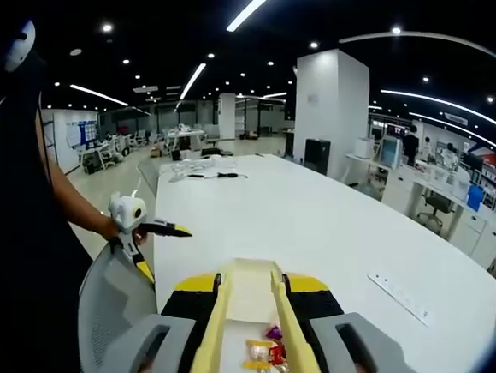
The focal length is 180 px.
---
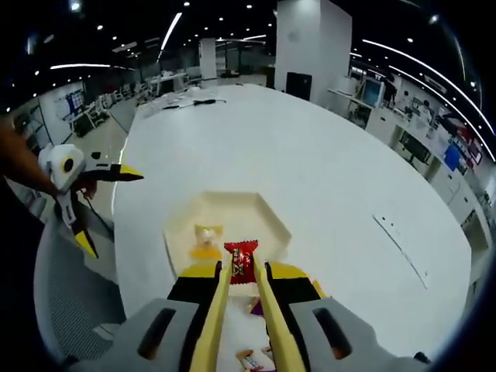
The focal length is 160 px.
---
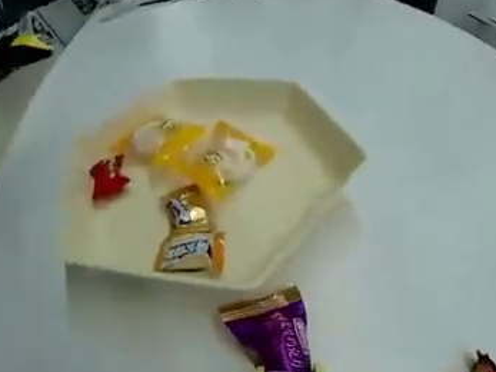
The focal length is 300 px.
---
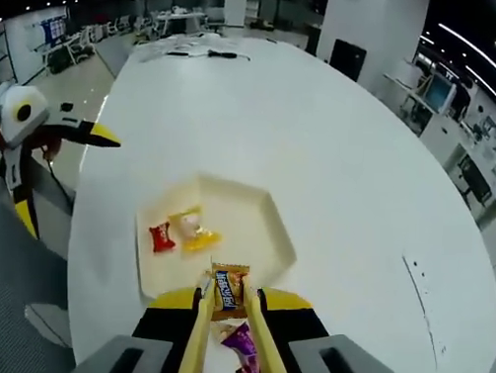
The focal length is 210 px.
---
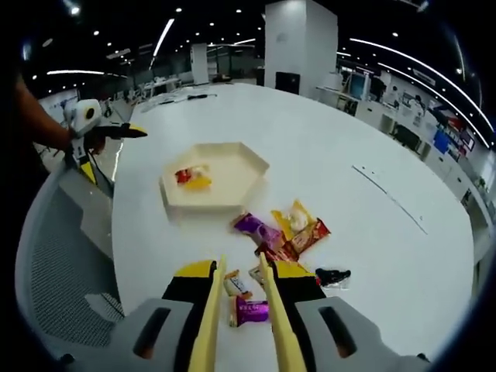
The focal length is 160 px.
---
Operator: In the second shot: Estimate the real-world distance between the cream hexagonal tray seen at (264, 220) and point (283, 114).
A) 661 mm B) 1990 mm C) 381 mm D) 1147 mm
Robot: A
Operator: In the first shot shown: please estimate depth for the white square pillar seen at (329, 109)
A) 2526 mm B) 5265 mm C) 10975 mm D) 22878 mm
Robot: A
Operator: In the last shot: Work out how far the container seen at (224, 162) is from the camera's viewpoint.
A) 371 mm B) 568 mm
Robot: A
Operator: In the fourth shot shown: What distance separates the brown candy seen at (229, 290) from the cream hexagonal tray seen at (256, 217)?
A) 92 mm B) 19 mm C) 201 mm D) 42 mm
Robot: C
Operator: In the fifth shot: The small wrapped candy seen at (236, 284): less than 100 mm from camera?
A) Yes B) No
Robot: B
